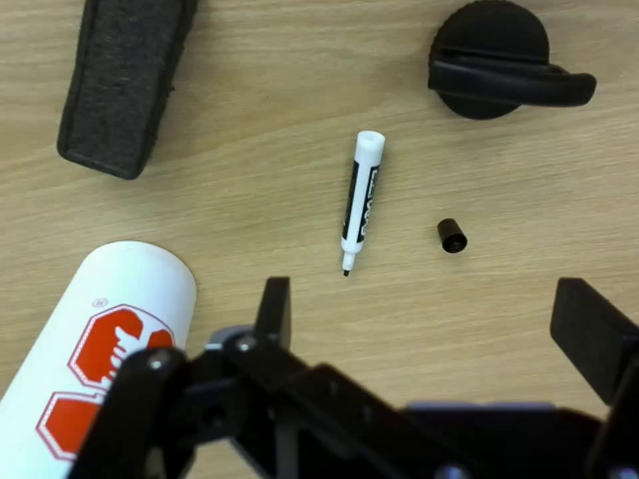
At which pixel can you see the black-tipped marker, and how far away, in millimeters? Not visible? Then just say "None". <363, 199>, 339 millimetres
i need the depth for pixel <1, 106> 311 millimetres
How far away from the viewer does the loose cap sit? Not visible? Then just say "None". 354 millimetres
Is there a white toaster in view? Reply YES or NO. NO
